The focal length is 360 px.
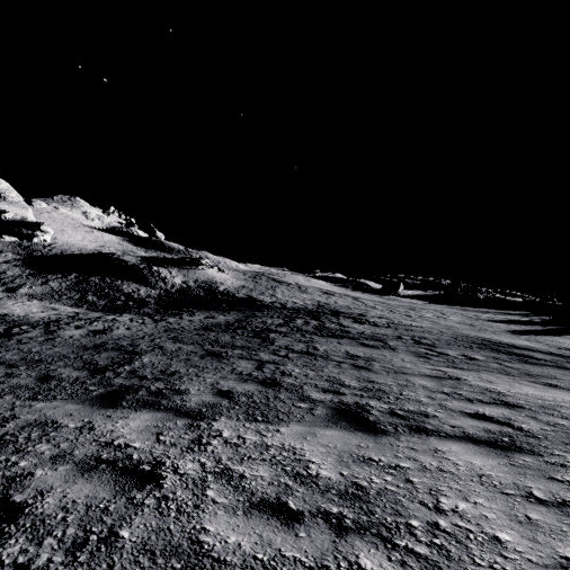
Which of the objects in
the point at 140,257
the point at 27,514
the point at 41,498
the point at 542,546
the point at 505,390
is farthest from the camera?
the point at 140,257

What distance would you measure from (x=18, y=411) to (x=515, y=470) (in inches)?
261

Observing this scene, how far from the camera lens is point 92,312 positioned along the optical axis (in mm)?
23822

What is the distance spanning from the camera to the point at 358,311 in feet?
92.5

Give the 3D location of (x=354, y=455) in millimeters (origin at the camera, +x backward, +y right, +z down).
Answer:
(-3817, 737, 1846)

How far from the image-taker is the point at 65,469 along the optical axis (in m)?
3.27

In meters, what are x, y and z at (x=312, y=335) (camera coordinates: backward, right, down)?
(-15.32, 1.15, 2.19)

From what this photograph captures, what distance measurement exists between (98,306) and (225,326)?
14.3m

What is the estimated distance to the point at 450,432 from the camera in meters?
4.77

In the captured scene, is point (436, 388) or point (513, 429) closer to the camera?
point (513, 429)

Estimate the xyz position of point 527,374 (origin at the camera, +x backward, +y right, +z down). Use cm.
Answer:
(-993, 657, 247)

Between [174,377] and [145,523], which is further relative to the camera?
[174,377]

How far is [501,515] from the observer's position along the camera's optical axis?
2645mm

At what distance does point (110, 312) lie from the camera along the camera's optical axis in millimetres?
24755

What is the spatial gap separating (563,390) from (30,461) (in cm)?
962

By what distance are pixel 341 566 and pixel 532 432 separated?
4096 mm

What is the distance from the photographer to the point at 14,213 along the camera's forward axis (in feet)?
194

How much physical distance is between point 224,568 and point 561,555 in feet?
6.67

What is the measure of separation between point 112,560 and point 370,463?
97.1 inches

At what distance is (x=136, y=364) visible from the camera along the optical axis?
8.98 metres

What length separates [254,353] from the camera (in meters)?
10.8

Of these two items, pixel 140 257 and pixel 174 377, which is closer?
pixel 174 377

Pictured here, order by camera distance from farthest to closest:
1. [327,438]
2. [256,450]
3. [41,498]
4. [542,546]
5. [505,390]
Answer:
[505,390] > [327,438] > [256,450] > [41,498] > [542,546]
